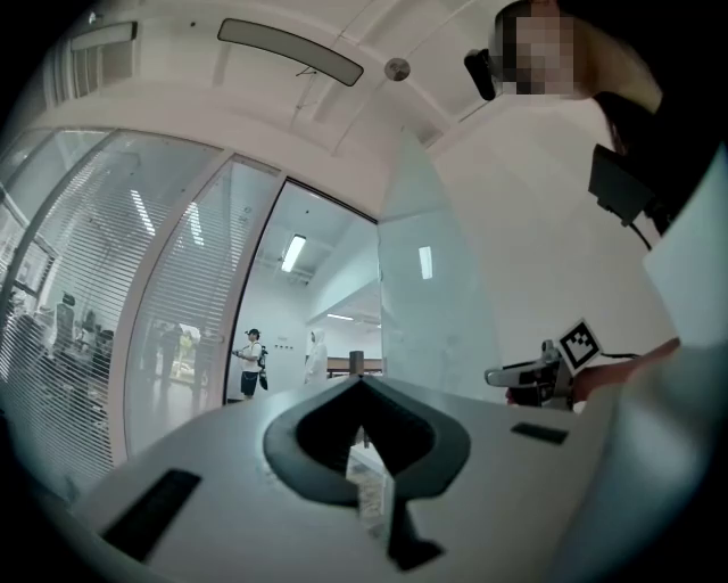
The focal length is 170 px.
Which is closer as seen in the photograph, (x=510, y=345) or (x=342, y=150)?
(x=510, y=345)

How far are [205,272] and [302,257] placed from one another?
12.313 feet

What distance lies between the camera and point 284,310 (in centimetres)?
427.4

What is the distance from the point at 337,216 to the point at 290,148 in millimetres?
2030

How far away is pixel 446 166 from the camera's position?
4.992 feet

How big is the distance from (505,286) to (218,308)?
4.332ft

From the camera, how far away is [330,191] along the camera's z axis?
129.9 cm

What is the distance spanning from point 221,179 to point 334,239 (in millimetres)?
2994

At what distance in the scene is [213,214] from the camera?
70.8 centimetres

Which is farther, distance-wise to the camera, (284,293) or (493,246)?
(284,293)

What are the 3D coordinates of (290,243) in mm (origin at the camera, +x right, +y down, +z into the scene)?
(-1277, -838, 2763)

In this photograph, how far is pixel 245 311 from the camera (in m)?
3.60

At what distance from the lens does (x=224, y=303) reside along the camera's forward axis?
0.65 m

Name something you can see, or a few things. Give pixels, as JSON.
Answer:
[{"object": "door", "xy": [438, 309]}]

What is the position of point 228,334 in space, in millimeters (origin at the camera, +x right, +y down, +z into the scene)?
(-590, 185, 615)

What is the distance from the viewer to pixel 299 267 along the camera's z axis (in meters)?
4.51

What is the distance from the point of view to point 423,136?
1.83m

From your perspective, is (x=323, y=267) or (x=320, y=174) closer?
(x=320, y=174)
